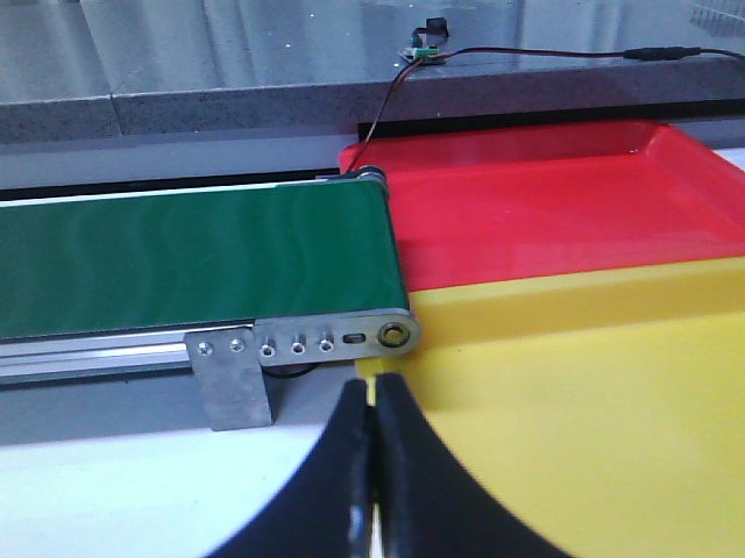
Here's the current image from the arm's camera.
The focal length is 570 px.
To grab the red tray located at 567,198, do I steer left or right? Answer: Right
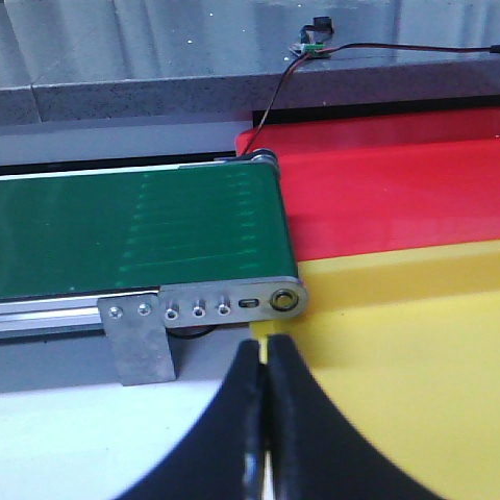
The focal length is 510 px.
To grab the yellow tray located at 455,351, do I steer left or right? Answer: Right
